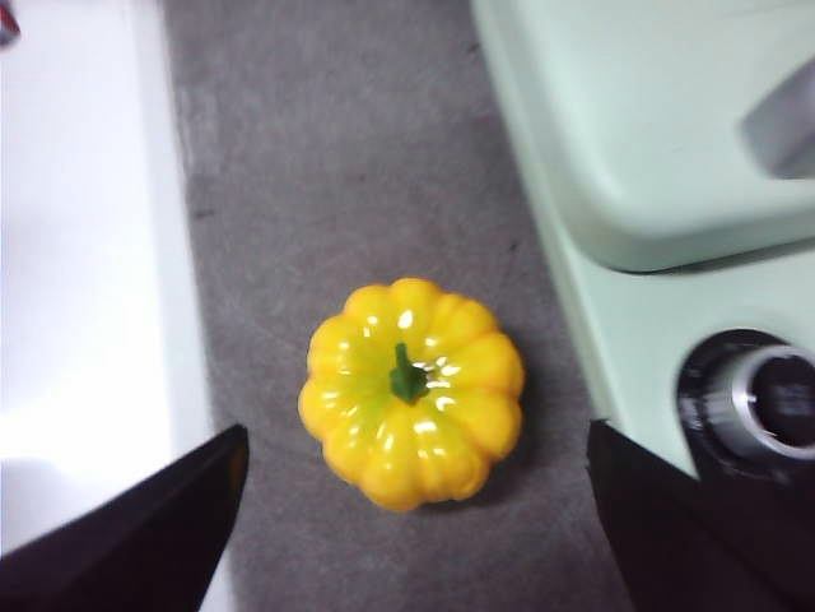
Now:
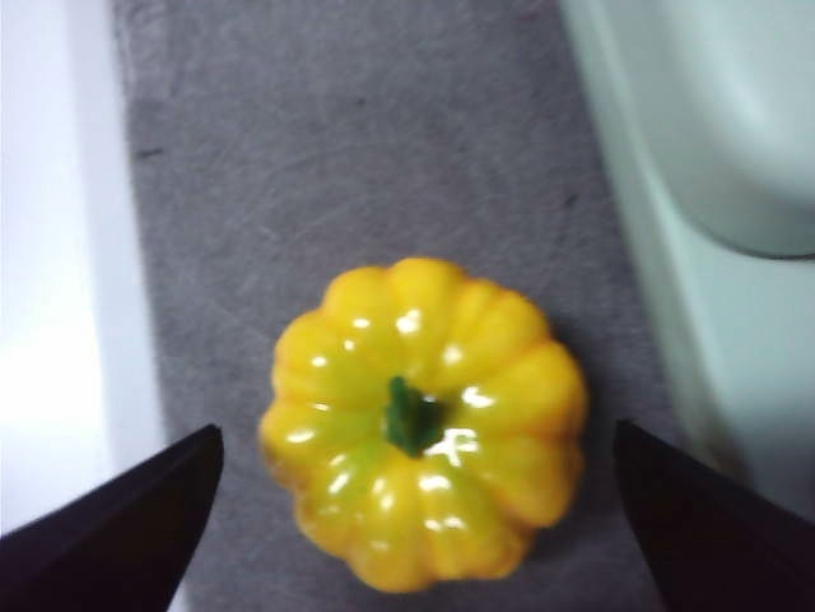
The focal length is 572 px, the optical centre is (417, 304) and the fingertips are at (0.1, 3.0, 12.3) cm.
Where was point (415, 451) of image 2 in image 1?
[410, 400]
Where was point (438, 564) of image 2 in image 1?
[425, 480]
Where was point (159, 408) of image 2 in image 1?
[209, 400]
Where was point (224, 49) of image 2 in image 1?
[261, 140]
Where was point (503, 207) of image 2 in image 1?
[466, 251]
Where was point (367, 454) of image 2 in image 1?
[377, 404]
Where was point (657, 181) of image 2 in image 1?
[562, 226]
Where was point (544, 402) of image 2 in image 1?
[493, 366]
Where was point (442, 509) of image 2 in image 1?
[428, 438]
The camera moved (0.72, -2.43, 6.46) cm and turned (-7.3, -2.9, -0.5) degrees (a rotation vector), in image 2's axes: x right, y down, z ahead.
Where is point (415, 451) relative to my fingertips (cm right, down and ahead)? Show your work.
In image 1: (410, 400)
Lens distortion: small
With the camera's turn undone = (410, 400) rotated by (7.3, 2.9, 0.5) degrees = (438, 326)
Disparity in y = 326 - 451 = -125 px
Pixels from centre = 326 - 304 = 22 px
Depth = (focal length · move down - pixels from centre · move ahead) / disparity = (572 · (-2.43) - 22 · 6.46) / (-125) = (-1389.96 - 142.12) / (-125) = -1532.08 / (-125) = 12.3 cm
Right of the camera = (x - centre x) · depth / focal length = (415 - 417) · 12.3 / 572 = 0.0 cm
Down from the camera = (y - centre y) · depth / focal length = (451 - 304) · 12.3 / 572 = 3.2 cm
From the fingertips = (right, down, depth) - fingertips = (0.0, 3.2, 12.3) - (0.1, 3.0, 12.3) = (-0.1, 0.2, 0.0) cm
If I closed now, would that point be between the fingertips? yes
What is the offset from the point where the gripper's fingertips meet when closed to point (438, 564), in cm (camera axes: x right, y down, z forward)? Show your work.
In image 1: (425, 480)
Lens distortion: small
With the camera's turn undone = (425, 480) rotated by (7.3, 2.9, 0.5) degrees = (452, 403)
Disparity in y = 403 - 564 = -161 px
Pixels from centre = 403 - 304 = 99 px
Depth = (focal length · move down - pixels from centre · move ahead) / disparity = (572 · (-2.43) - 99 · 6.46) / (-161) = (-1389.96 - 639.54) / (-161) = -2029.5 / (-161) = 12.6 cm
Right of the camera = (x - centre x) · depth / focal length = (438 - 417) · 12.6 / 572 = 0.5 cm
Down from the camera = (y - centre y) · depth / focal length = (564 - 304) · 12.6 / 572 = 5.7 cm
From the fingertips = (right, down, depth) - fingertips = (0.5, 5.7, 12.6) - (0.1, 3.0, 12.3) = (0.4, 2.7, 0.3) cm
If I closed now, would that point be between the fingertips? no
